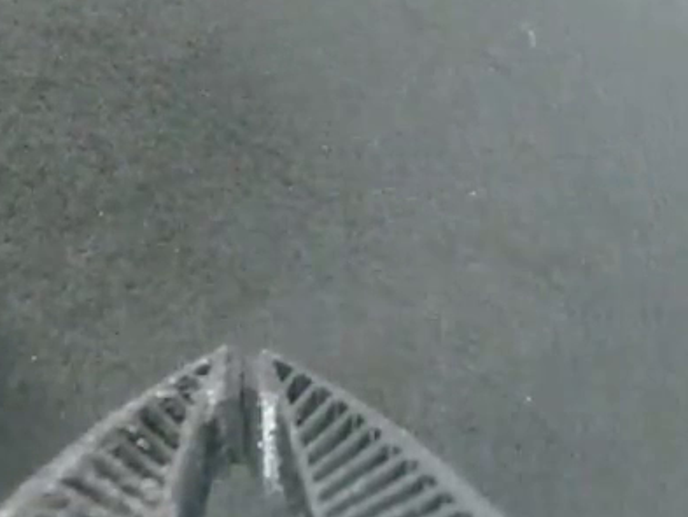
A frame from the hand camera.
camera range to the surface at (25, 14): 218 millimeters
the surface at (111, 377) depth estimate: 179 millimeters
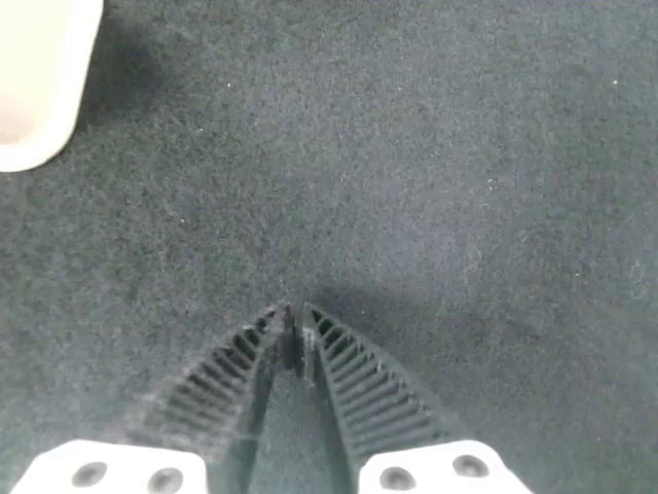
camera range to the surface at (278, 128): 143 millimeters
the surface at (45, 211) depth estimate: 128 millimeters
